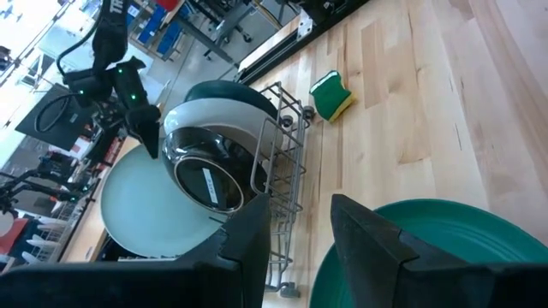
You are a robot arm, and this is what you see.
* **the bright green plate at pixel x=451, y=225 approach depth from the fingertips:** 15.1 cm
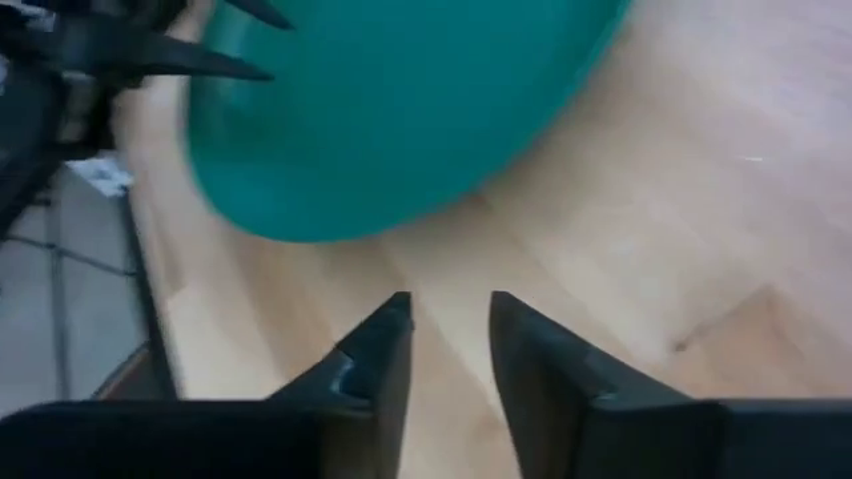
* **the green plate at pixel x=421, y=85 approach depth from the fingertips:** 11.7 cm
